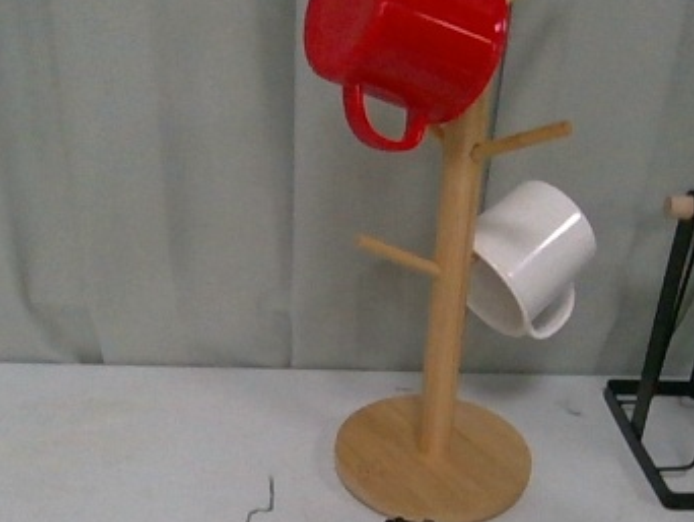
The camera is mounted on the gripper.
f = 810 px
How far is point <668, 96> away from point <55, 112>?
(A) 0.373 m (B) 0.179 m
A

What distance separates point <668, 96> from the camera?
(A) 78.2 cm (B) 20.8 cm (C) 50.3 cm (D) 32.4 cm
C

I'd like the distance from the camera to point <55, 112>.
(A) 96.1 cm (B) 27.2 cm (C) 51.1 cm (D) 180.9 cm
C

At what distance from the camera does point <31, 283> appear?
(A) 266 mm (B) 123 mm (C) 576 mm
C

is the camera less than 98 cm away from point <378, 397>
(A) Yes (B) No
A

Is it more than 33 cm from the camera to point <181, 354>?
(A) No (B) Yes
B

